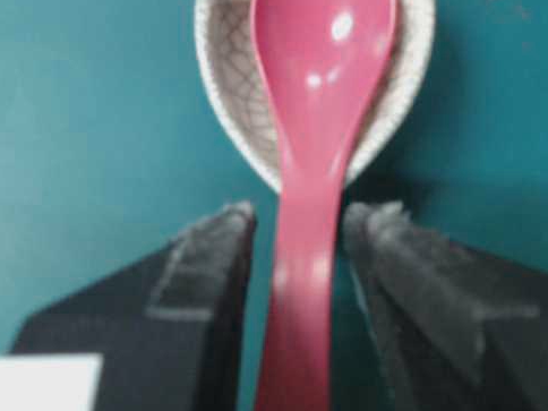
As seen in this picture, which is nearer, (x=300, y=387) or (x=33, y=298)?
(x=300, y=387)

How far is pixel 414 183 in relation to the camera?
0.21 meters

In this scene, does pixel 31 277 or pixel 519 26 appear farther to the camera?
pixel 519 26

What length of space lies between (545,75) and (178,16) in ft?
0.37

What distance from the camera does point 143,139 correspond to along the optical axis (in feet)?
0.70

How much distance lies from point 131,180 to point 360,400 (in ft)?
0.28

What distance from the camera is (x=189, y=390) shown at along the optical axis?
7.4 centimetres

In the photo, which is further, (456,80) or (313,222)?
(456,80)

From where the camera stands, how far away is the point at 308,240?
0.599 feet

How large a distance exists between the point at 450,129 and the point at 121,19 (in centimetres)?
10.6

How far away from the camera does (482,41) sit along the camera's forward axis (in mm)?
227

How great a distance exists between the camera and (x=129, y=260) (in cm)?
20.0

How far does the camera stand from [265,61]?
20.1 cm

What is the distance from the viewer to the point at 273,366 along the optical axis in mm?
174

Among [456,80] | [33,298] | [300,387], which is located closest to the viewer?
[300,387]

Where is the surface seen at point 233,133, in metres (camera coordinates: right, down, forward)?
(-0.010, -0.019, 0.188)

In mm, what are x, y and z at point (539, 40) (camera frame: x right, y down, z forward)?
(81, -50, 227)

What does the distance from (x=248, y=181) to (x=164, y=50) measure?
0.05 m

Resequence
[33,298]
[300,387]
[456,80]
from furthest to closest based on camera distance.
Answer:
1. [456,80]
2. [33,298]
3. [300,387]

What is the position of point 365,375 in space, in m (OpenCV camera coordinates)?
(0.023, 0.044, 0.191)

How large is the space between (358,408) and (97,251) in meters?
0.08

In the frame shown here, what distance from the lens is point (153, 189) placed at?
20.8cm

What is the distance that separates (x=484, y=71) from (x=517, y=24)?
0.068 feet
